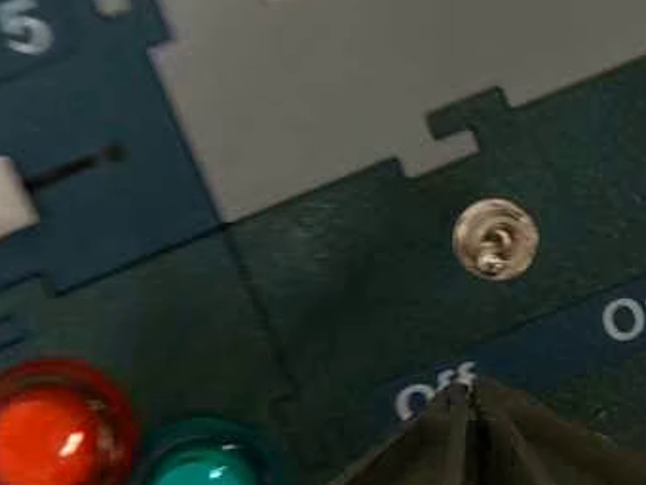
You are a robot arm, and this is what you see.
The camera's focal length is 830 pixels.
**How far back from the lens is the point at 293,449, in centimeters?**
17.3 centimeters

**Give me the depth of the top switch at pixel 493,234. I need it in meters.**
0.167 meters

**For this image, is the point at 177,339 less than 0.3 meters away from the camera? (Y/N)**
Y

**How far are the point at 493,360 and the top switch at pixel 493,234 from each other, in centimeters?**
2.7 centimeters

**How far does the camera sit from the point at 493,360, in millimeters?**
170 millimeters

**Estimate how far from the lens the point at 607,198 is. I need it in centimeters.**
16.6 centimeters

